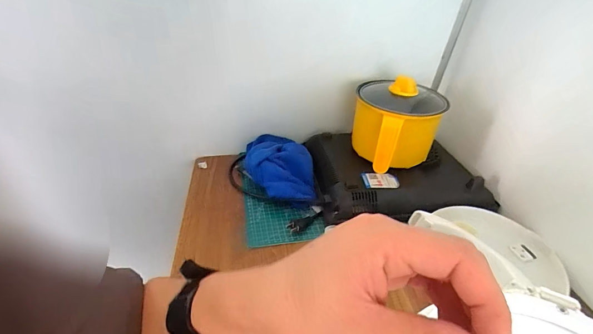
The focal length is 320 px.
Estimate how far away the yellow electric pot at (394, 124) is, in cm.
60.1
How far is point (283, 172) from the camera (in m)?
0.62
